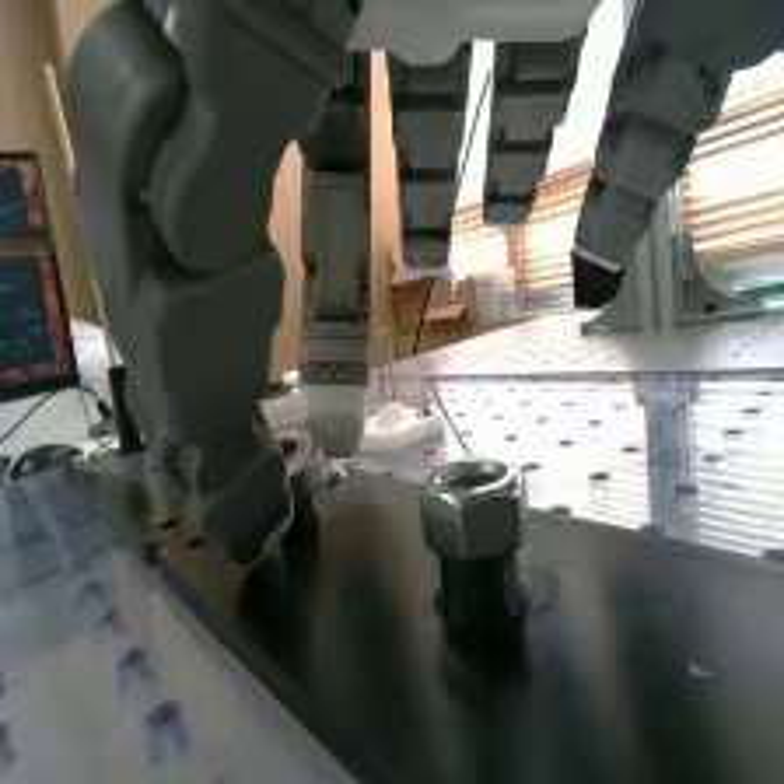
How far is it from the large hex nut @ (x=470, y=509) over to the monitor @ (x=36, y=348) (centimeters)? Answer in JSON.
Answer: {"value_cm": 98.7}
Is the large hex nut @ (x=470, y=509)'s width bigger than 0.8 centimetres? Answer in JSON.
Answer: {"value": true}
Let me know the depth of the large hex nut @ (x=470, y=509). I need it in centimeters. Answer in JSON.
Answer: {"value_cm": 8.2}
